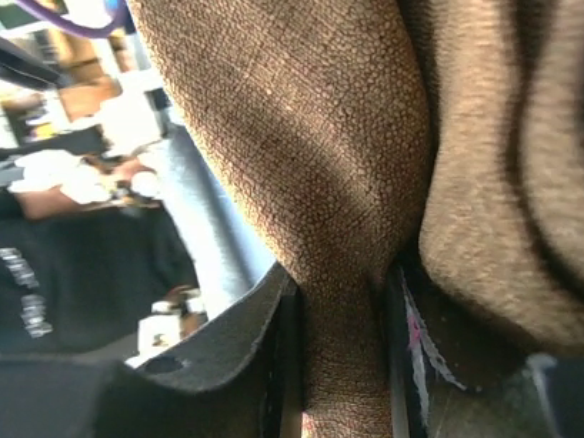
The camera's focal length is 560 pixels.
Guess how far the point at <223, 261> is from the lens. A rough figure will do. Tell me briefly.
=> The distance between the lens and the point at <223, 261> is 26 in.
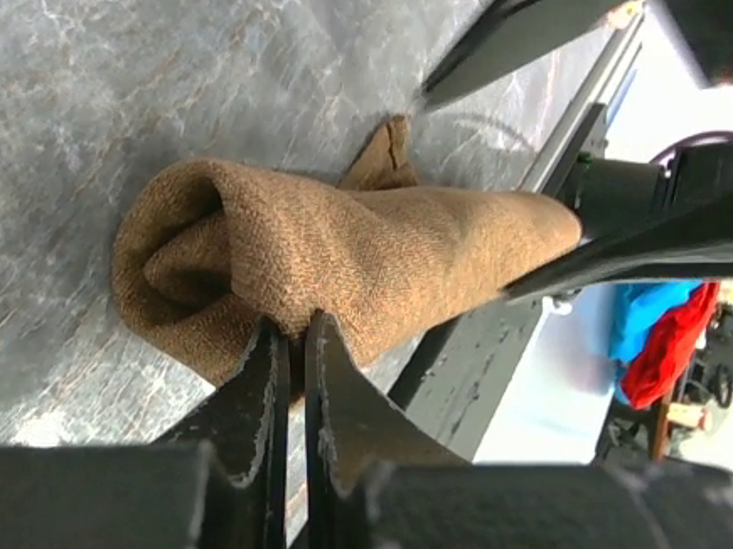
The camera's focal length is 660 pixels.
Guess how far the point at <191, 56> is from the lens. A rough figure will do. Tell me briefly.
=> The distance between the lens and the point at <191, 56> is 6 in.
